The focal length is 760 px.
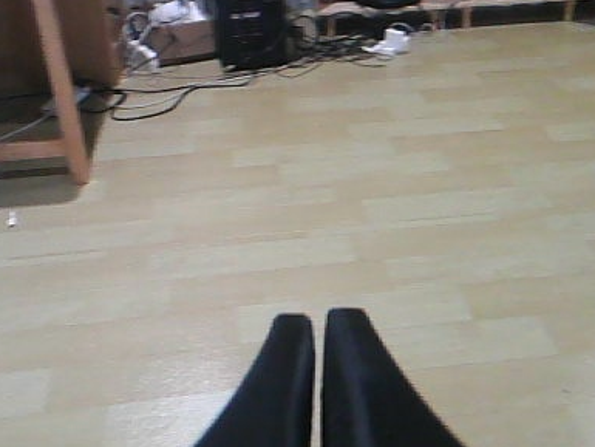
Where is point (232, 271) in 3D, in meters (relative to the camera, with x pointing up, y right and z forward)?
(-0.108, -0.146, 1.752)

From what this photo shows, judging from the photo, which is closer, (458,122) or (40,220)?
(40,220)

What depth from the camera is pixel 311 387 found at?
0.096 m

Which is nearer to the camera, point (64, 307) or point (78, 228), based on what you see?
point (64, 307)

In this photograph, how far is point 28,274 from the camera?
5.837ft

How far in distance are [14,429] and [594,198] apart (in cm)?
144.9

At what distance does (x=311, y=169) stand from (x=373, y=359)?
2.075 metres

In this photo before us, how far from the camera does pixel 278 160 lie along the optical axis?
2.226 m

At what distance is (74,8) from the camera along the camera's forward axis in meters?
2.628

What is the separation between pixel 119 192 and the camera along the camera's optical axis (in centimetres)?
209.0

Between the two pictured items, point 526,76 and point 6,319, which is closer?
point 6,319

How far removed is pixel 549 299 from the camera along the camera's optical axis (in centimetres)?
161.7

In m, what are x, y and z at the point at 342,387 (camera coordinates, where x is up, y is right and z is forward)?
(-0.020, 0.006, 0.095)

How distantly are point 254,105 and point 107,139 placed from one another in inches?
19.88

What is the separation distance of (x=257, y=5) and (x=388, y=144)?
0.852 meters

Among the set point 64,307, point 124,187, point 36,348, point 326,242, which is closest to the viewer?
point 36,348

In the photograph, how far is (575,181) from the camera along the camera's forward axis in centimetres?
204.7

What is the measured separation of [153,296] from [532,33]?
7.181ft

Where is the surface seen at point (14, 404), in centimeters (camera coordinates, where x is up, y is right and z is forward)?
(-32.3, -50.7, 142.7)

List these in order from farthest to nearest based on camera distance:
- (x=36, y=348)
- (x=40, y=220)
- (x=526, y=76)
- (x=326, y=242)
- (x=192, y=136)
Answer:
(x=526, y=76) > (x=192, y=136) > (x=40, y=220) > (x=326, y=242) > (x=36, y=348)

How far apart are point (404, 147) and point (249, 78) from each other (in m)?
0.802

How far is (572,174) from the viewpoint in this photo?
2092mm

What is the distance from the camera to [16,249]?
186.7cm
